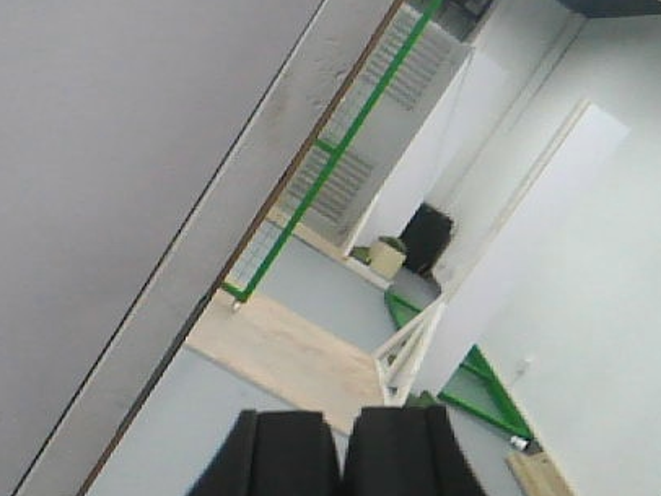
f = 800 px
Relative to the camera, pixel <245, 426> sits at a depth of 0.109 m.
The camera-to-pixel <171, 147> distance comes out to 0.490 m.
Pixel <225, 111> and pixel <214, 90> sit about 0.014 m from each other.
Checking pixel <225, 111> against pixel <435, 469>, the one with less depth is pixel <435, 469>.
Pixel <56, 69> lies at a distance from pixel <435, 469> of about 0.422 m.
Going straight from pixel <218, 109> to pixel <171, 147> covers 0.037 m.
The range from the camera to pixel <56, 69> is 0.462 m.
